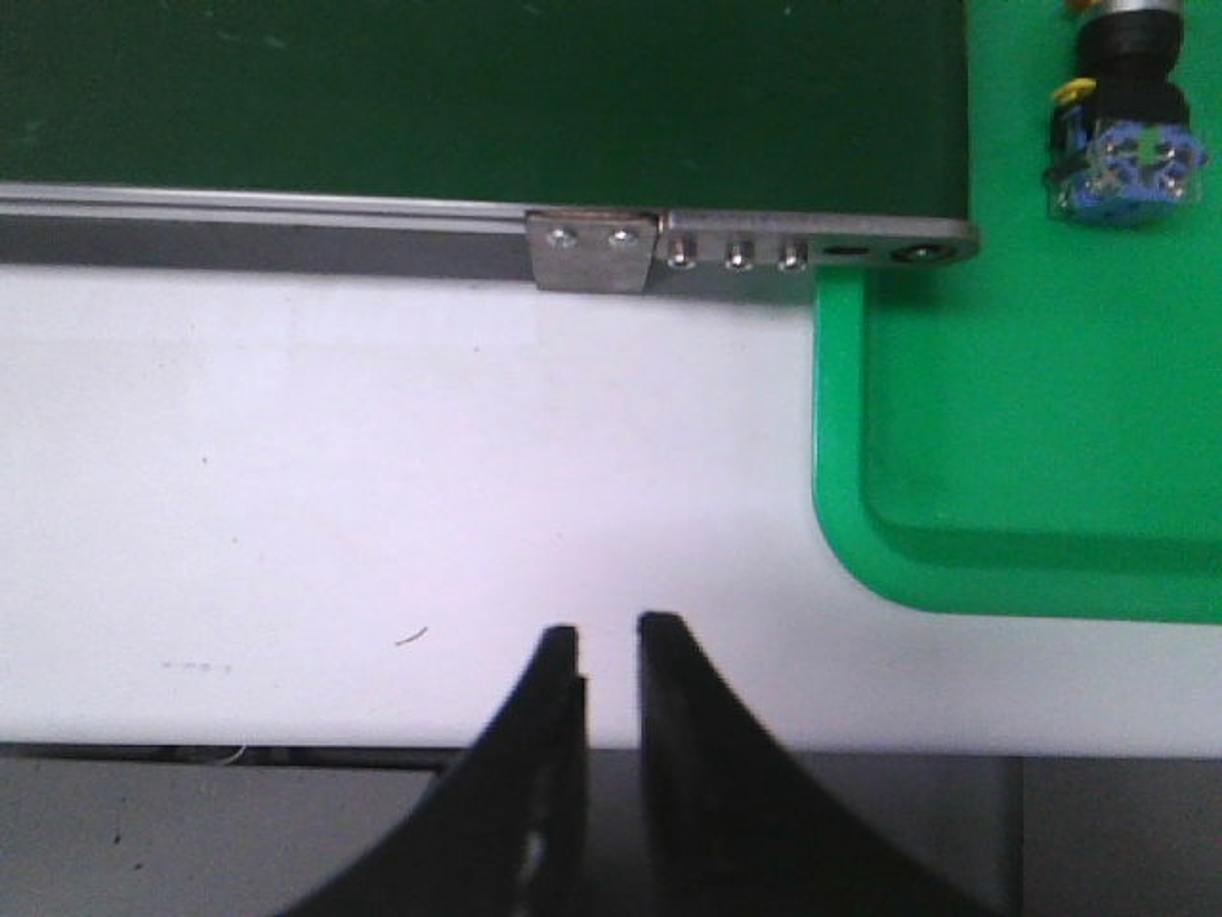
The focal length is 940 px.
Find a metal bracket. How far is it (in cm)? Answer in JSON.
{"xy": [583, 249], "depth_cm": 25.0}
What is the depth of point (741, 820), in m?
0.082
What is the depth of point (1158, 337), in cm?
30.3
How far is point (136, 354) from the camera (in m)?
0.290
